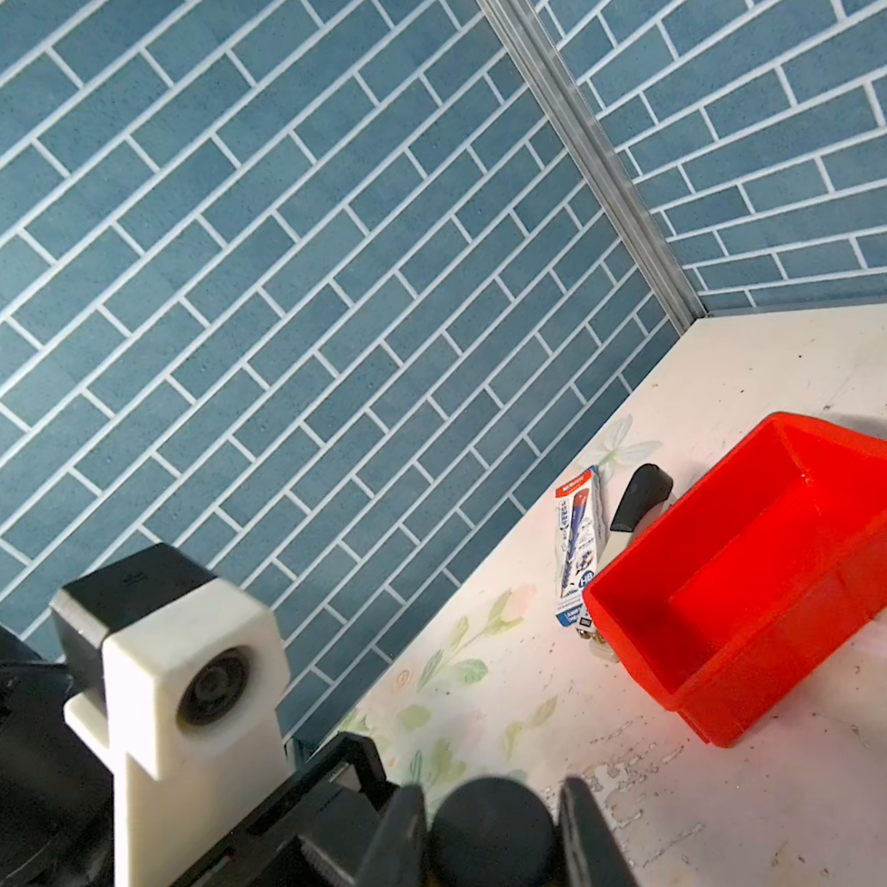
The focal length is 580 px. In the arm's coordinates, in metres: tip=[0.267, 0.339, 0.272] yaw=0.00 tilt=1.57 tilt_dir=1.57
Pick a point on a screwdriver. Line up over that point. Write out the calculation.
Screwdriver: pixel (495, 859)
Going straight down, the gripper lands: below the picture
Gap right in the picture: about 0.007 m
Gap up in the picture: about -0.013 m, ignoring height (the point only appears above the landing spot because of the viewpoint)
Picture right, in the arm's axes = (cos(yaw), sin(yaw)) = (cos(0.00), sin(0.00)) = (1.000, 0.000)
Picture up, in the arm's axes = (-sin(yaw), cos(yaw)) = (0.000, 1.000)
Move = gap right * picture right + gap up * picture up = 0.007 * (1.000, 0.000) + (-0.013) * (0.000, 1.000) = (0.007, -0.013) m
Target = tip + move = (0.267, 0.339) + (0.007, -0.013) = (0.274, 0.326) m
Distance to move = sqrt(0.007^2 + (-0.013)^2) = 0.015 m
Lined up already (within 0.02 m)? 0.015 < 0.02, so yes
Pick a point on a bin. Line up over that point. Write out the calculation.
Bin: pixel (852, 598)
Going straight down, the gripper lands: below the picture
Gap right in the picture: about 0.093 m
Gap up in the picture: about 0.202 m
Picture right, in the arm's axes = (cos(yaw), sin(yaw)) = (cos(0.00), sin(0.00)) = (1.000, 0.000)
Picture up, in the arm's axes = (-sin(yaw), cos(yaw)) = (0.000, 1.000)
Move = gap right * picture right + gap up * picture up = 0.093 * (1.000, 0.000) + 0.202 * (0.000, 1.000) = (0.093, 0.202) m
Target = tip + move = (0.267, 0.339) + (0.093, 0.202) = (0.360, 0.541) m
Distance to move = sqrt(0.093^2 + 0.202^2) = 0.222 m
Lined up already (within 0.02 m)? 0.222 >= 0.02, so no
